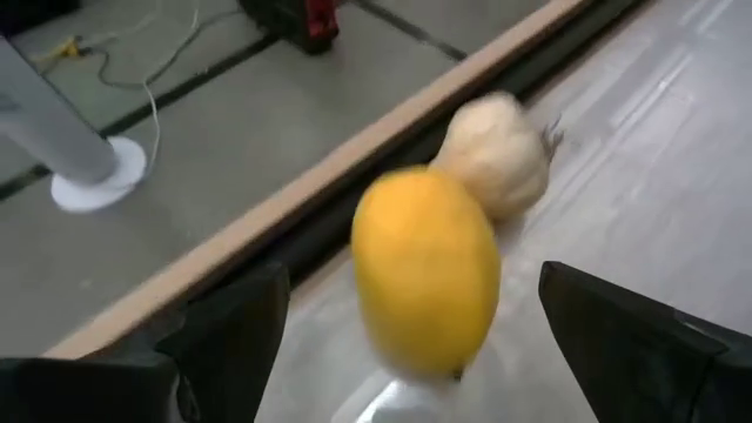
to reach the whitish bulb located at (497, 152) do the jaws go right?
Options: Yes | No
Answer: Yes
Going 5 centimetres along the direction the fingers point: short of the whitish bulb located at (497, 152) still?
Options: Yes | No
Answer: No
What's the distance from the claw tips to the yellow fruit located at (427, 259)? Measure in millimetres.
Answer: 9 millimetres
